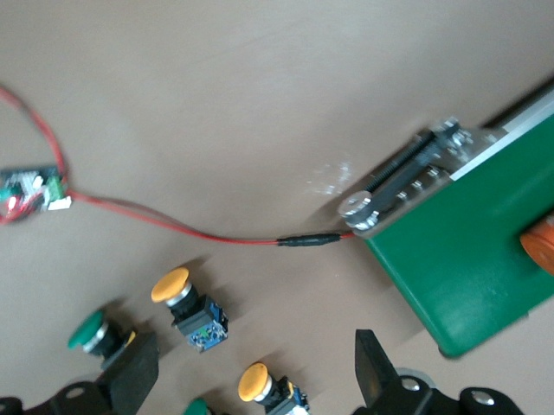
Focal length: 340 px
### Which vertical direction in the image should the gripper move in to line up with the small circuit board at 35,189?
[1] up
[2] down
1

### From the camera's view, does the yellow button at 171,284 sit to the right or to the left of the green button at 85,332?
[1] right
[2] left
1

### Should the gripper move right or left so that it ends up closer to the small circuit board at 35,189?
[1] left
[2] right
1

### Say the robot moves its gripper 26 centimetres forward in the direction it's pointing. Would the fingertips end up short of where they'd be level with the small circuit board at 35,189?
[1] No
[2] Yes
1

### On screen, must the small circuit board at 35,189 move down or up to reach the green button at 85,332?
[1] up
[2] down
2

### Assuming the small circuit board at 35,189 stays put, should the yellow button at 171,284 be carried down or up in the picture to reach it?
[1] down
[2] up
2

